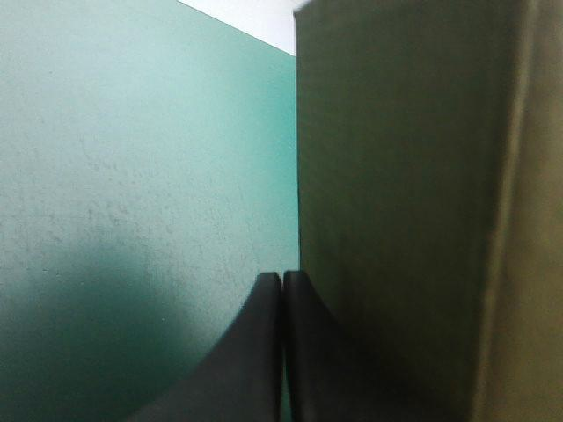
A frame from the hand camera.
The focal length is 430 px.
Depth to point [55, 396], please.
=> 0.297 meters
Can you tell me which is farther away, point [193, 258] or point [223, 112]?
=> point [223, 112]
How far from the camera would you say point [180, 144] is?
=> 0.484 meters
